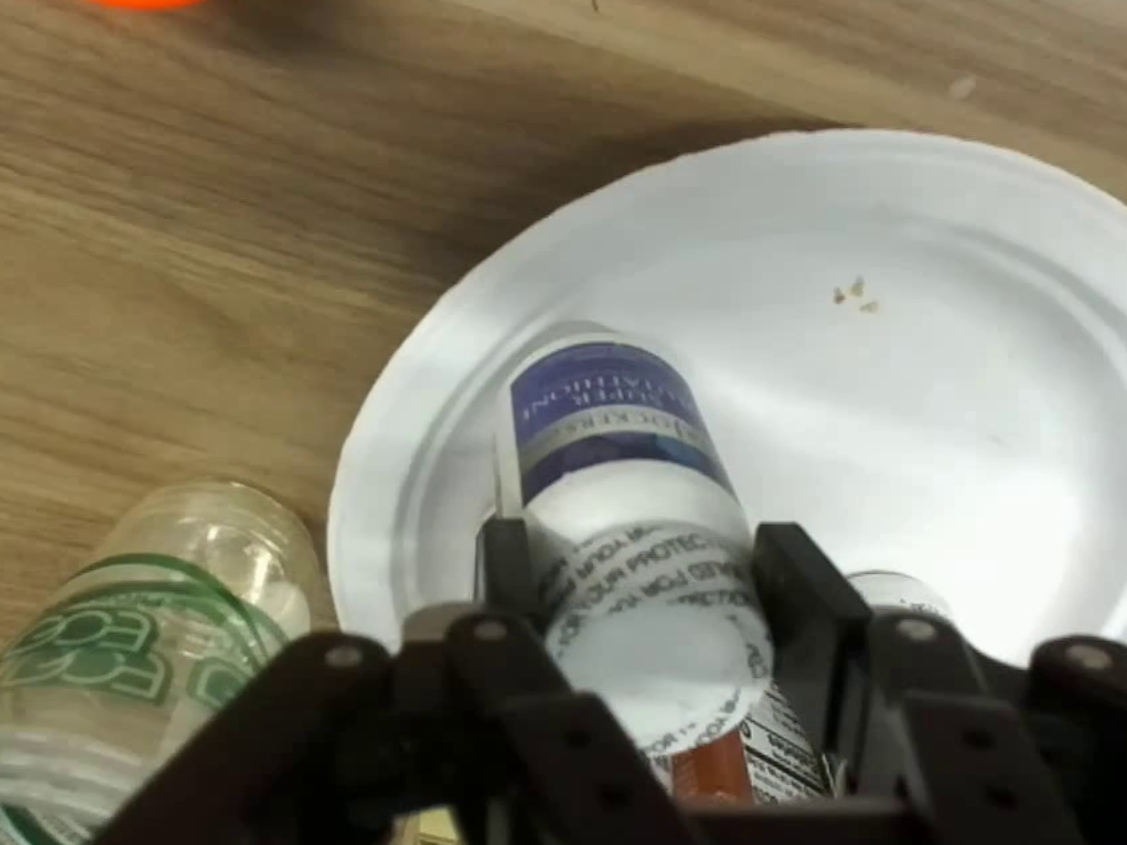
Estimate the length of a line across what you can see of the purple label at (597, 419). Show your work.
Physical span ≈ 3.7 cm
Edges: (514, 424), (698, 413)
Apparent span = √((698 - 514)² + (424 - 413)²) = 184 px
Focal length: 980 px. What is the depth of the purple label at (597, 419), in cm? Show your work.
Distance = focal length × physical span / apparent span = 980 × 3.7 / 184 = 19.7 cm
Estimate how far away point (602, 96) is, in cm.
20.2
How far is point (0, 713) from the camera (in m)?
0.17
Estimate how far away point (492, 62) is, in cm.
20.0
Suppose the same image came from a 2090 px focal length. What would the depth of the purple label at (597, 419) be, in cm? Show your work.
Distance = focal length × physical span / apparent span = 2090 × 3.7 / 184 = 42.0 cm
